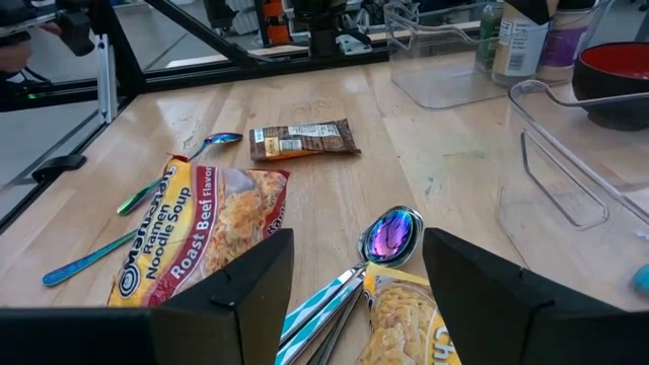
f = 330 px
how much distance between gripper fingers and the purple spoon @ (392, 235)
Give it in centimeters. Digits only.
14.2
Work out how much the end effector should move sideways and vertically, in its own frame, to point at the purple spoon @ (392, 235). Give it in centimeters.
3.9 right, then 6.6 down
